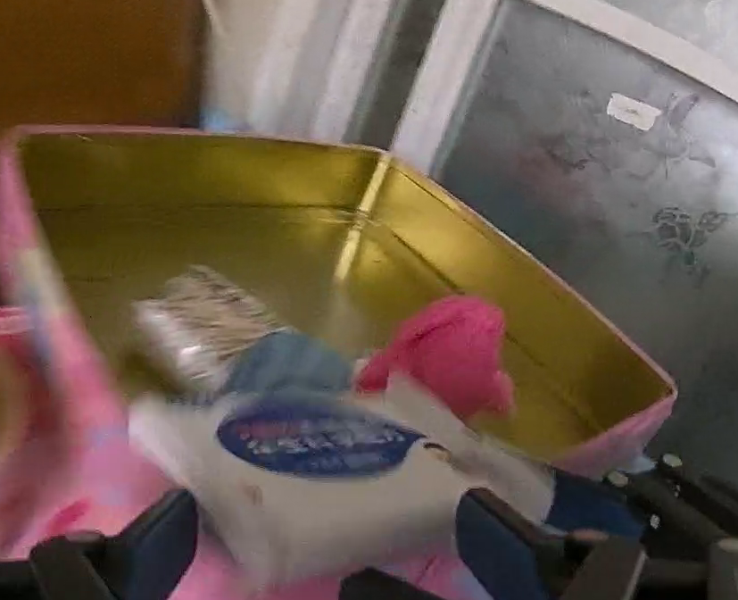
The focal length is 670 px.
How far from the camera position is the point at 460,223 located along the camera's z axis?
1.545 ft

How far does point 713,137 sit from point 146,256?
1.271 ft

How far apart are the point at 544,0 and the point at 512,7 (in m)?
0.03

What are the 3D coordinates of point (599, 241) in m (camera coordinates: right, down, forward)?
(0.173, -0.045, 0.479)

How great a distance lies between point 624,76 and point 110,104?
0.38 metres

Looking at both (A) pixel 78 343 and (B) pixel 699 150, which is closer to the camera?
(A) pixel 78 343

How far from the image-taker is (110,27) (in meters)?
0.43

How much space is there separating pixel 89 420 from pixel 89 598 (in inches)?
5.61

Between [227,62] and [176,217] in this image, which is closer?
[176,217]

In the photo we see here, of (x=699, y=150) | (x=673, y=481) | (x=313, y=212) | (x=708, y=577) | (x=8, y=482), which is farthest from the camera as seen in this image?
(x=313, y=212)

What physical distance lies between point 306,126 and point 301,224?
18.2 cm

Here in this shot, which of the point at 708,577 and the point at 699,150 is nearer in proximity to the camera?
the point at 708,577

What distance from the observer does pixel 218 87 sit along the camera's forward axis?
57.9cm

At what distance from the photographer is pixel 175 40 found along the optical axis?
47.9 centimetres

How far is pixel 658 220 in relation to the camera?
0.45 meters

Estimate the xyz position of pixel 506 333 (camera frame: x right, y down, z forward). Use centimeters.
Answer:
(9.3, 2.2, 44.3)

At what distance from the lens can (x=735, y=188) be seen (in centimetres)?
40.6

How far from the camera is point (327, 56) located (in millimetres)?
609

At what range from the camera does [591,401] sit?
1.286 feet

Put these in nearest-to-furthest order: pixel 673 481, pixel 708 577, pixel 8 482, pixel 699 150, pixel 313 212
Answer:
pixel 708 577 < pixel 8 482 < pixel 673 481 < pixel 699 150 < pixel 313 212

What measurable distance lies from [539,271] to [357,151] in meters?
0.17

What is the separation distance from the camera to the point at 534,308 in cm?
42.5

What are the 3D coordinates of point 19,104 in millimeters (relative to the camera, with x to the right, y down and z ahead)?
(-240, -140, 401)
